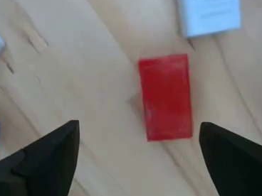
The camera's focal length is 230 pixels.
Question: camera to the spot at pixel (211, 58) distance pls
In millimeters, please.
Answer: 176 millimeters

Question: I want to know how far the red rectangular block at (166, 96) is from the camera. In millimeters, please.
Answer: 162 millimeters

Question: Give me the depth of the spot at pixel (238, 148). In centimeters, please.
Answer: 8.0 centimeters

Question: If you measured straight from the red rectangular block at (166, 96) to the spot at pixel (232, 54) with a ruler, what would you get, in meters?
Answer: 0.062 meters

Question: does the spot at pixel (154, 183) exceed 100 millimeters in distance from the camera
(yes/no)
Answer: yes

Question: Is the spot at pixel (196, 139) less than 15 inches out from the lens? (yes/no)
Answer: yes

